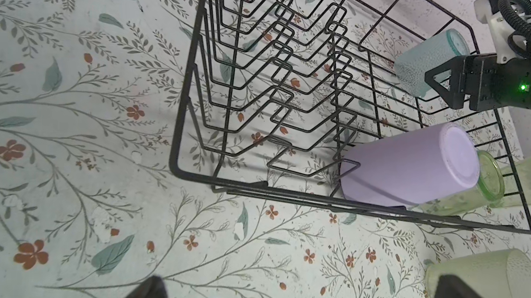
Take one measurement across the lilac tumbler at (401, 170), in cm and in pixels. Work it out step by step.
Real size ≈ 14.5 cm
Endpoints: (342, 186), (476, 152)
Apparent size = √((476 - 342)² + (186 - 152)²) = 138 px
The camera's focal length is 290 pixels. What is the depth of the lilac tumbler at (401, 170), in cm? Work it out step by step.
Depth = focal length · real size / apparent size = 290 · 14.5 / 138 = 30.5 cm
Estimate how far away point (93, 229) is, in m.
0.236
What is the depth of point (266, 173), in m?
0.336
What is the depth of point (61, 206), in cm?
23.0
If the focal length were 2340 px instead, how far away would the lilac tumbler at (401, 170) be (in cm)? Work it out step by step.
Depth = focal length · real size / apparent size = 2340 · 14.5 / 138 = 245.9 cm
